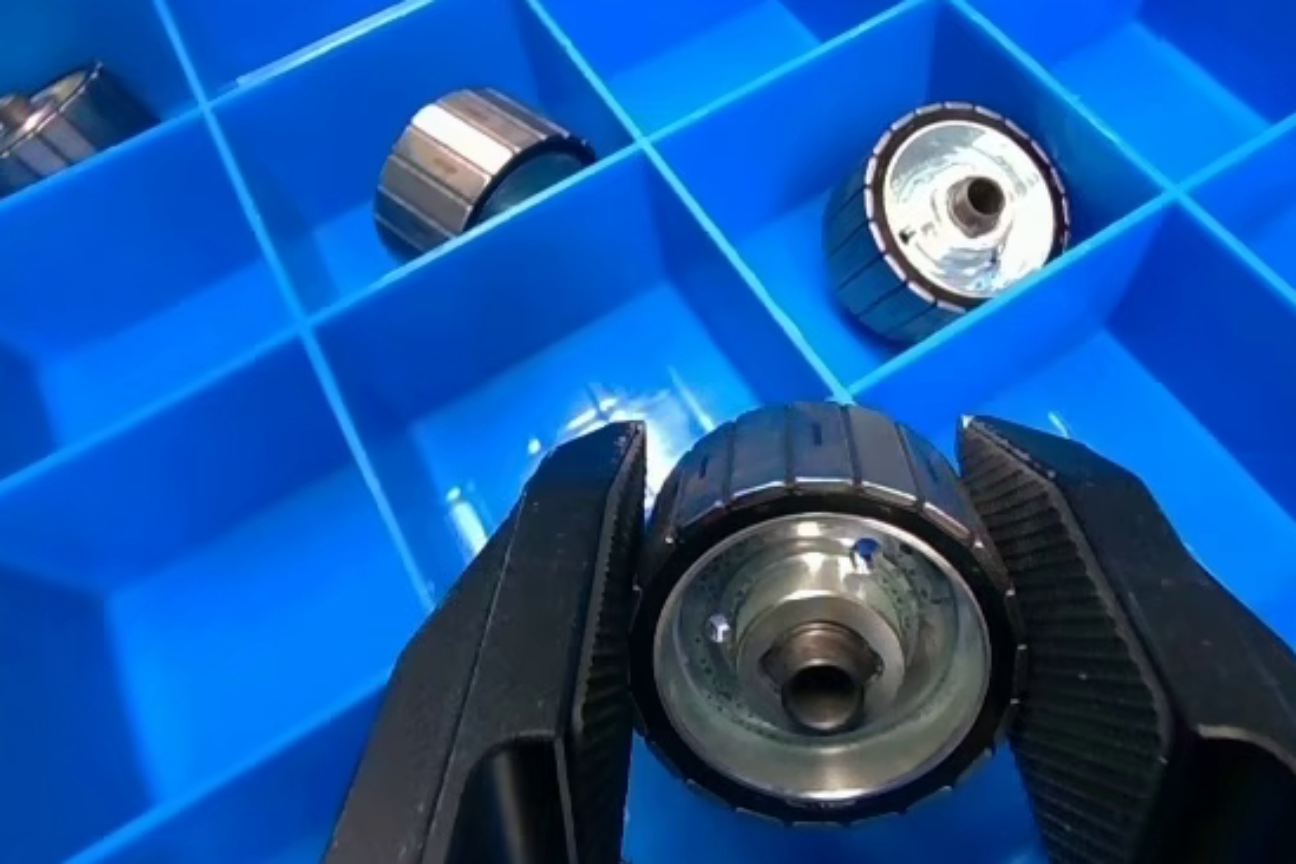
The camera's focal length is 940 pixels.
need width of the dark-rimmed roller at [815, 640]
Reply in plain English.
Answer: The real width of the dark-rimmed roller at [815, 640] is roughly 1.3 inches.
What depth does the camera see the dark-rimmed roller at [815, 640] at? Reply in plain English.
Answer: Along the camera's viewing axis, the dark-rimmed roller at [815, 640] is 2.9 inches out.
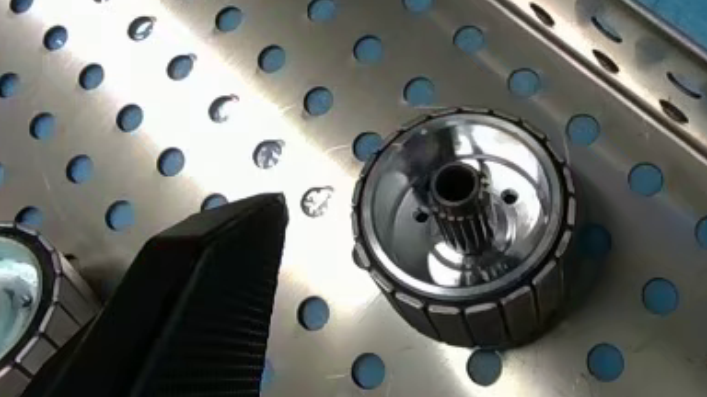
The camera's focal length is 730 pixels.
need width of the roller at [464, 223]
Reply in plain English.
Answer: The real width of the roller at [464, 223] is roughly 1.5 inches.
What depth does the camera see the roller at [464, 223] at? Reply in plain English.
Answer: Along the camera's viewing axis, the roller at [464, 223] is 4.6 inches out.
